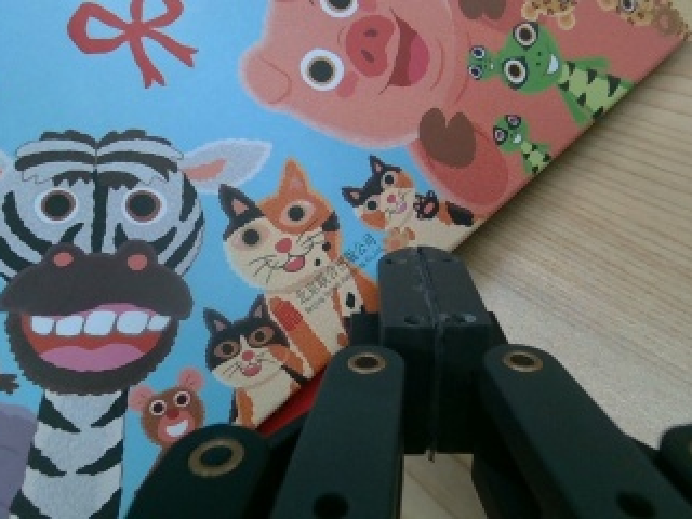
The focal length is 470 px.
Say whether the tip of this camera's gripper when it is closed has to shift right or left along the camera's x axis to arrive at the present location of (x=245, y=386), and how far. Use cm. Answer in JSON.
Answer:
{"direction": "left", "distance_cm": 3.8}

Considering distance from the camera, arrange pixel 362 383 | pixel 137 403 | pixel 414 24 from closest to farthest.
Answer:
pixel 362 383 < pixel 137 403 < pixel 414 24

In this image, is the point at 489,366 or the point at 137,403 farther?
the point at 137,403

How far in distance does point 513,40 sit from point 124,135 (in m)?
0.098

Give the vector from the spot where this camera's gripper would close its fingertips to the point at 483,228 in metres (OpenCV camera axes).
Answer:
(0.021, -0.015, 0.016)

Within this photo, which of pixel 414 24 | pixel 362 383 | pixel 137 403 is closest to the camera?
pixel 362 383

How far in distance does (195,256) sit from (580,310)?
9.0cm

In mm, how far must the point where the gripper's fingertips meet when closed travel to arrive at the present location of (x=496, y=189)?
35

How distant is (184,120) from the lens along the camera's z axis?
107mm

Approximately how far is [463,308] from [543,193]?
0.225 ft

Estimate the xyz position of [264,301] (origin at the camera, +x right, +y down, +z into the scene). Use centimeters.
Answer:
(-1.8, 1.0, 11.0)

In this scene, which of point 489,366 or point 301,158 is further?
point 301,158

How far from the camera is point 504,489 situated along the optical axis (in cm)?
6.4

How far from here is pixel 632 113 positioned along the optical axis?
0.426ft

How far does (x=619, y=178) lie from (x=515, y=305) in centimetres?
4.7

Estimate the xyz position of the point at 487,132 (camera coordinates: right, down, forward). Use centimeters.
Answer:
(3.7, -3.3, 12.0)

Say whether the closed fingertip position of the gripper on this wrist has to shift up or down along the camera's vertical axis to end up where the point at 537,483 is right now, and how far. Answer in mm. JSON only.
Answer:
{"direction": "down", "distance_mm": 18}

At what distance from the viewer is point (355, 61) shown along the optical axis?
0.114 metres

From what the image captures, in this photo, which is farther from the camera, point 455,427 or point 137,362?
point 137,362

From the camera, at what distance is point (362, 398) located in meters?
0.059

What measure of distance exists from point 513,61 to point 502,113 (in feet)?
0.047

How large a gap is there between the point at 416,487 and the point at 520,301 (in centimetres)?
4.9

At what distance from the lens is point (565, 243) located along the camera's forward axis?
11.7 cm

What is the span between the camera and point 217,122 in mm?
108

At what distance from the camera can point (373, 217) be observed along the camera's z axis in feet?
0.378

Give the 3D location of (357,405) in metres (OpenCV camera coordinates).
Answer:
(0.002, 0.018, 0.058)

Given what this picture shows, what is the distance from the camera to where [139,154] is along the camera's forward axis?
0.344 ft
